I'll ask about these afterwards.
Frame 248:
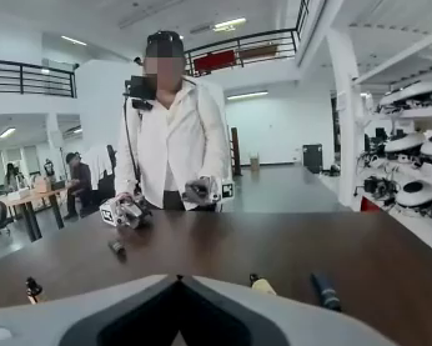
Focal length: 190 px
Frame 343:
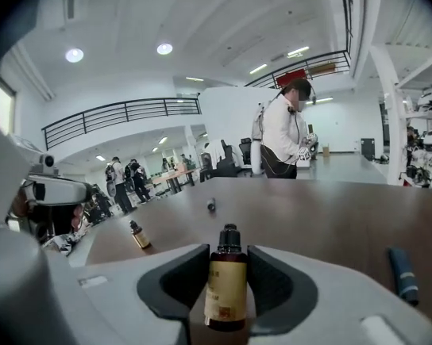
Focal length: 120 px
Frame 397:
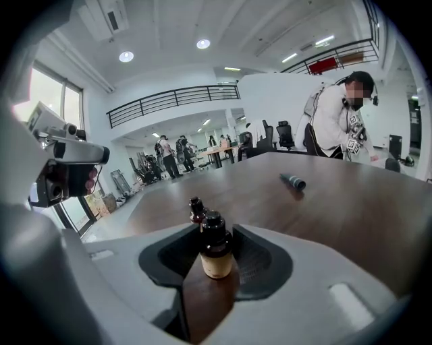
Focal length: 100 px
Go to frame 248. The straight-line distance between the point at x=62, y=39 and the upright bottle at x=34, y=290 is 724 cm.
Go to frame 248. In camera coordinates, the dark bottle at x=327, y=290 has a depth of 27 cm.
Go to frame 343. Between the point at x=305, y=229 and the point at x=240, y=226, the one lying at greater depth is the point at x=240, y=226.
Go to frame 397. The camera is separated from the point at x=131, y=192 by 294 cm.
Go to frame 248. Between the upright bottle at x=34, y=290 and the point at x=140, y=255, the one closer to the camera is the upright bottle at x=34, y=290.
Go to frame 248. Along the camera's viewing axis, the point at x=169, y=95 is 76 cm out.
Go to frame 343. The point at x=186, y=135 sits 468 cm from the camera.
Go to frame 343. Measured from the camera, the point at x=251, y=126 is 354 cm away.
